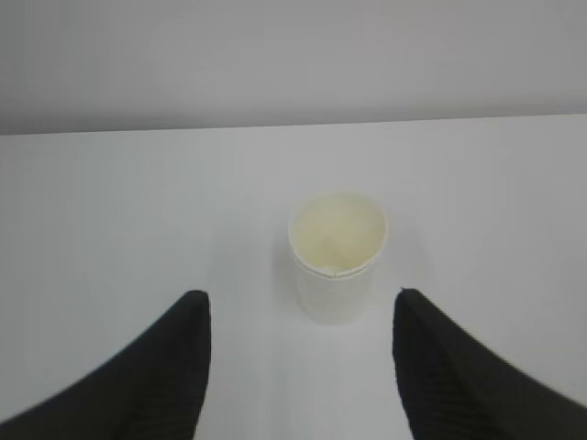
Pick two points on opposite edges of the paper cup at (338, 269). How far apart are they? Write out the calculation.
Physical size ≈ 9.9 cm
Opposite edges: (338, 193), (338, 324)
Size in pixels = 324 - 193 = 131 px
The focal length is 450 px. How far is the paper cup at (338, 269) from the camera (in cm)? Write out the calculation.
Depth = focal length × physical size / size in pixels = 450 × 9.9 / 131 = 34.0 cm
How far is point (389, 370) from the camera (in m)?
0.326
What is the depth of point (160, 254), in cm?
40.2
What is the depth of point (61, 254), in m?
0.404
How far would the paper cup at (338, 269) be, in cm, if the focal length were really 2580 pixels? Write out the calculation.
Depth = focal length × physical size / size in pixels = 2580 × 9.9 / 131 = 195.0 cm
